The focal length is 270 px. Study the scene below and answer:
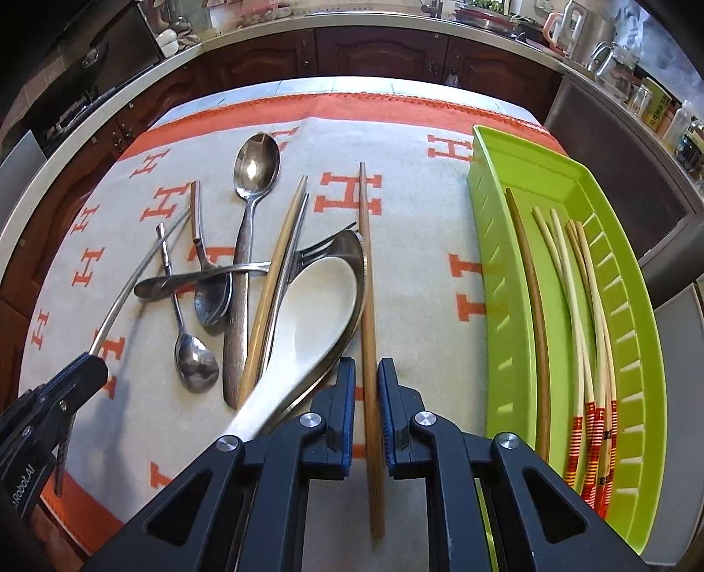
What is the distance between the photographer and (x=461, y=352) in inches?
5.23

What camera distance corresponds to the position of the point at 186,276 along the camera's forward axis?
0.471ft

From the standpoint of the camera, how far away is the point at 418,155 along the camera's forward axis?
0.206 meters

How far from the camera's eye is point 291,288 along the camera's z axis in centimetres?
13.2

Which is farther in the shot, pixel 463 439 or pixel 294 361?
pixel 294 361

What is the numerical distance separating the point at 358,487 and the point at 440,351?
0.259 feet

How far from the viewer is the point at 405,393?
9.4 cm

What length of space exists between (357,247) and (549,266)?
13.8 cm

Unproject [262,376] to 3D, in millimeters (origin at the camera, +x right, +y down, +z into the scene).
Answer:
(-48, 35, 118)

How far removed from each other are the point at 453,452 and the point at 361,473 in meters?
0.063

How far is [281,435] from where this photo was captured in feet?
0.229

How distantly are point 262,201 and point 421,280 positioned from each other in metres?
0.126

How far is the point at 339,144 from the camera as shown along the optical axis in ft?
0.688

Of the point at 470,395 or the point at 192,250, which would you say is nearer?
the point at 470,395

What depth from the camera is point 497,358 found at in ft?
0.382

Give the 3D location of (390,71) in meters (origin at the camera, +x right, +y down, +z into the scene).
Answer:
(0.075, -0.660, 0.561)

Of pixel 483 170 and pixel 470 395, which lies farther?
pixel 483 170
